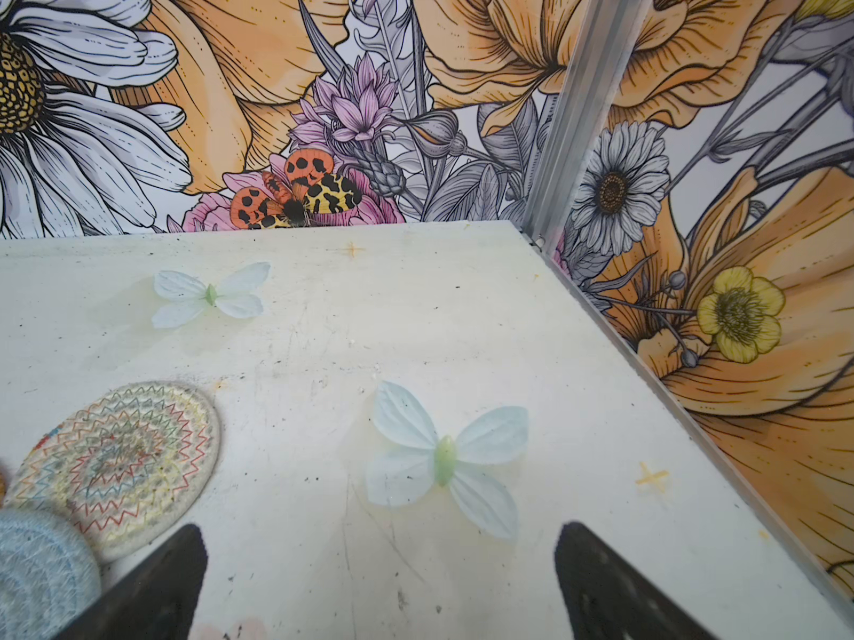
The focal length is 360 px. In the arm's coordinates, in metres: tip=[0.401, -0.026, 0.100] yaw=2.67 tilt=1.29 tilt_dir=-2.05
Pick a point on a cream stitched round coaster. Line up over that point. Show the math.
Cream stitched round coaster: at (117, 465)
Going straight down, the gripper lands at: (372, 629)
Error right in the image ≈ -0.143 m
Error up in the image ≈ 0.069 m
Image right, in the arm's axes = (cos(yaw), sin(yaw)) = (cos(2.67), sin(2.67)) = (-0.891, 0.454)
Image up, in the arm's axes = (-sin(yaw), cos(yaw)) = (-0.454, -0.891)
Move = error right × image right + error up × image up = -0.143 × (-0.891, 0.454) + 0.069 × (-0.454, -0.891) = (0.096, -0.126) m
New position = tip + move = (0.401, -0.026) + (0.096, -0.126) = (0.497, -0.152) m
Distance to move = √(0.096² + (-0.126)²) = 0.158 m
Lined up already (within 0.02 m)? 0.158 ≥ 0.02, so no
